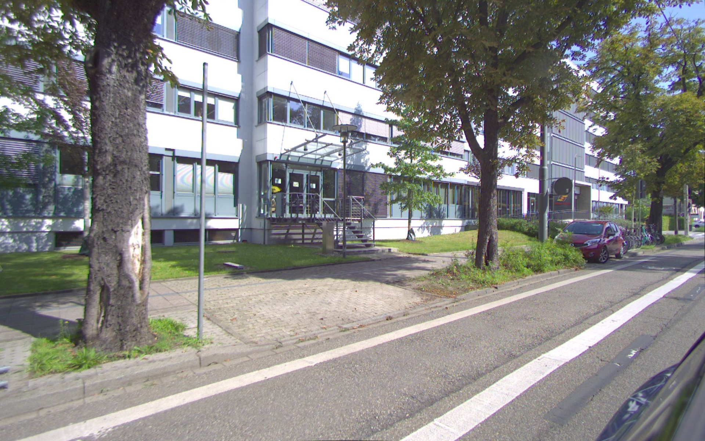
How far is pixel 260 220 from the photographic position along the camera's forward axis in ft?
57.1

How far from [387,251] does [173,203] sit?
9.52 m

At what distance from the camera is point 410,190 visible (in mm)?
18682

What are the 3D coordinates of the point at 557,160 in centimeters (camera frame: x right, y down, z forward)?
(2417, -621, 4198)

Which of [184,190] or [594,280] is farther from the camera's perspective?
[184,190]

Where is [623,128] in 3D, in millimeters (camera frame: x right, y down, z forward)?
(18406, -5635, 24324)

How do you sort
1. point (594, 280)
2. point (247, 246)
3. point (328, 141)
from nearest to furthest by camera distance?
1. point (594, 280)
2. point (247, 246)
3. point (328, 141)

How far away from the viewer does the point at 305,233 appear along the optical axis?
18318 millimetres

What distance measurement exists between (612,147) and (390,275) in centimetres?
2775

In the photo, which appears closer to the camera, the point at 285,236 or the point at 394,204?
the point at 285,236

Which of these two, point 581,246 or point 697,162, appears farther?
point 697,162

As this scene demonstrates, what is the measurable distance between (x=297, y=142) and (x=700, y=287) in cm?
1499

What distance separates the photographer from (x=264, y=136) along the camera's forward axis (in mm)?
16970

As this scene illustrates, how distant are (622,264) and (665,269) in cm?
116

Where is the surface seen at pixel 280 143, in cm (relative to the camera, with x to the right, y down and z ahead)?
(-318, -332, 1725)

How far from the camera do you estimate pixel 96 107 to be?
390 centimetres

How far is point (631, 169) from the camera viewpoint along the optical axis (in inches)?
787

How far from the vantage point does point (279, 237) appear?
1737cm

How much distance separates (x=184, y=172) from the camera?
53.6 feet

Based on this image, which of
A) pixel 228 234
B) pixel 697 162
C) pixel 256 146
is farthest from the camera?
pixel 697 162

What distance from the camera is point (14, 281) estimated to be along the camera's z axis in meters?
7.27

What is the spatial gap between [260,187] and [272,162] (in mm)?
1522

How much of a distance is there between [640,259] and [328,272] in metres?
12.0
